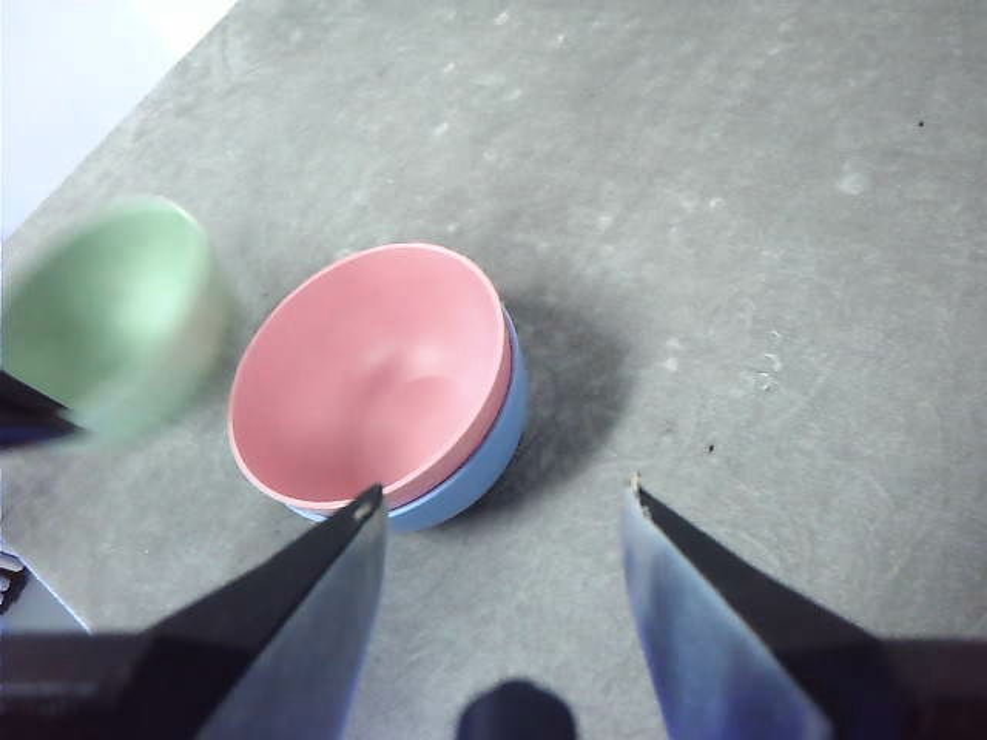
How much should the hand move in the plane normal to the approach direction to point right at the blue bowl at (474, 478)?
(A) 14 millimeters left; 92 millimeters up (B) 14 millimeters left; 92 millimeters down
B
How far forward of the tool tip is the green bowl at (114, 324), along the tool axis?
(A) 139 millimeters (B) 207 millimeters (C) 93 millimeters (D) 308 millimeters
D
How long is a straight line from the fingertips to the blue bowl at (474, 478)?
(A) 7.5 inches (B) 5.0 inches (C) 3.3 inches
A
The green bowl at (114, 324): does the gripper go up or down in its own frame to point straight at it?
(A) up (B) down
B
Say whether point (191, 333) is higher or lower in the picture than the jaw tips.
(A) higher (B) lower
A
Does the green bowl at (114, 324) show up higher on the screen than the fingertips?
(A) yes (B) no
A
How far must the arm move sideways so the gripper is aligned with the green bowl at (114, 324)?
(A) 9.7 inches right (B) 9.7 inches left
B
